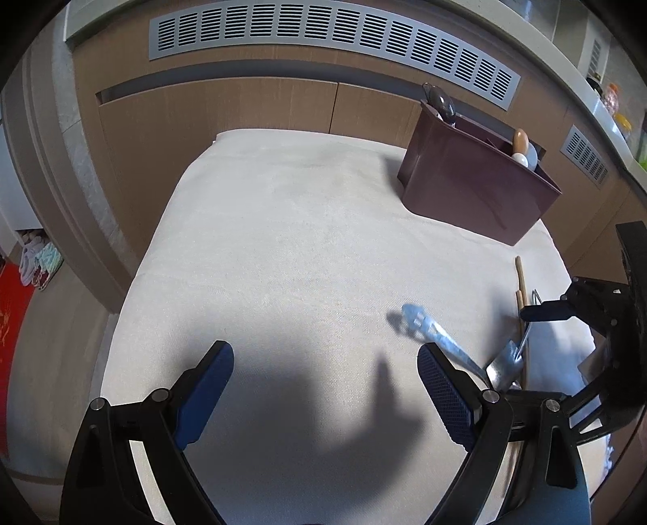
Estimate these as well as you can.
- farther from viewpoint the pale cloth @ (283,242) vs the spot at pixel (416,350): The pale cloth @ (283,242).
- farther from viewpoint the spot at pixel (451,220) vs the spot at pixel (150,194): The spot at pixel (150,194).
- farther from viewpoint the spot at pixel (394,381) vs the spot at pixel (496,312): The spot at pixel (496,312).
- farther from viewpoint the spot at pixel (403,184) vs the spot at pixel (366,259): The spot at pixel (403,184).
